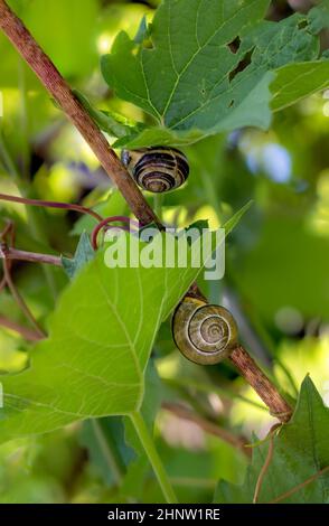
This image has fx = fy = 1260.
The estimated distance from the twig at [207, 426] to the brown woody stem at [261, 384] is 0.210 m.
The estimated distance from the vine stem at [153, 457] to the snail shell at [204, 331] is 0.041 m.
The true width of the twig at [207, 426] is 0.005 m.
The vine stem at [153, 457] has a width of 0.003 m.
